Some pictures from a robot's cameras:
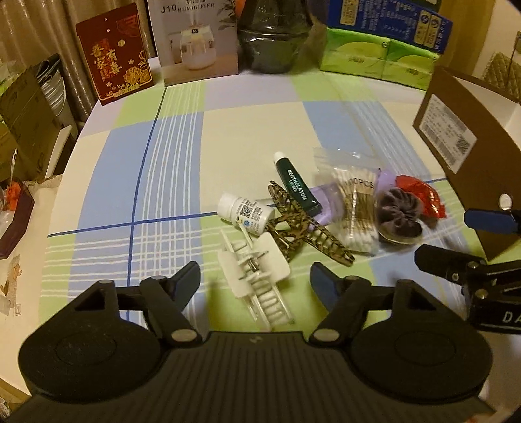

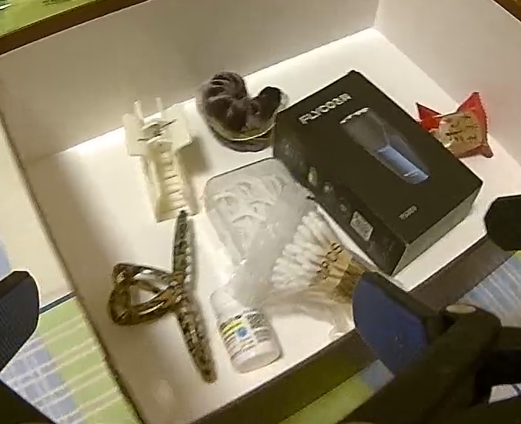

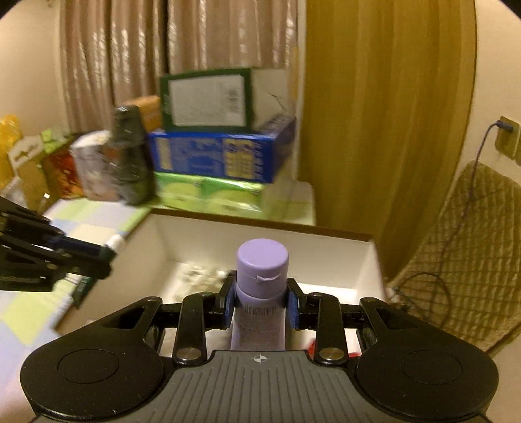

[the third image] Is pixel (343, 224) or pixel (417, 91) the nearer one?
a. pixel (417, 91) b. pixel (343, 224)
a
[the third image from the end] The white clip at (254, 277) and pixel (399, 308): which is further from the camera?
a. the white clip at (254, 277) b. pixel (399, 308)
a
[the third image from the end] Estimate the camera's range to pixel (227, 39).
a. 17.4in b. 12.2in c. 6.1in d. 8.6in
b
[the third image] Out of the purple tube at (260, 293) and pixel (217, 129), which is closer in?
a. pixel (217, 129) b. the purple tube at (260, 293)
b
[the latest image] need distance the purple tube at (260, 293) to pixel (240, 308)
0.7in.
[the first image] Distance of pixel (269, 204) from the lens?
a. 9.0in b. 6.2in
a
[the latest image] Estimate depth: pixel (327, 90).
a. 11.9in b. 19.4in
b
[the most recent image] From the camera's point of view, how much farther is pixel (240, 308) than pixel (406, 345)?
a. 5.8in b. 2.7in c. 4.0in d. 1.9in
b
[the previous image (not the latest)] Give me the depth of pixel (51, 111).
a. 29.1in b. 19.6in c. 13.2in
c
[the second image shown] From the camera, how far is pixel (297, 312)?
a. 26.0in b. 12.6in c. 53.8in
b
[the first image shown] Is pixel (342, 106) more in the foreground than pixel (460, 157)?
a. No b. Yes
a
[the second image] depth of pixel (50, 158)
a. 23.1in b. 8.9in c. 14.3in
c
